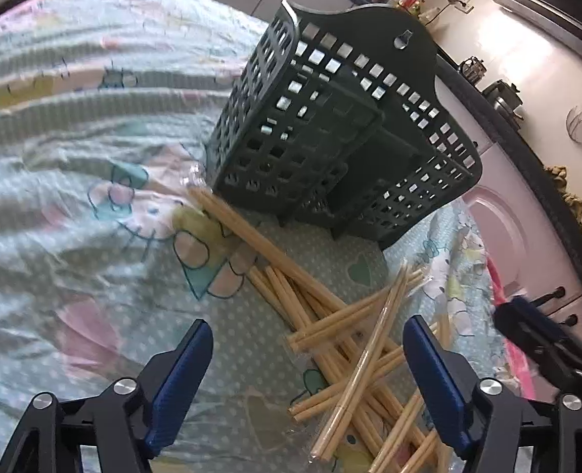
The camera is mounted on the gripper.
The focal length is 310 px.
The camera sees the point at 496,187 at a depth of 549 millimeters.
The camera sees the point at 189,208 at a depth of 174 millimeters.
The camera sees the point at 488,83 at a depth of 1122 millimeters.
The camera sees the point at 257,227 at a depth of 201 millimeters.
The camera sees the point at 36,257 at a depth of 109 millimeters.
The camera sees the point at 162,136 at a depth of 200 millimeters.
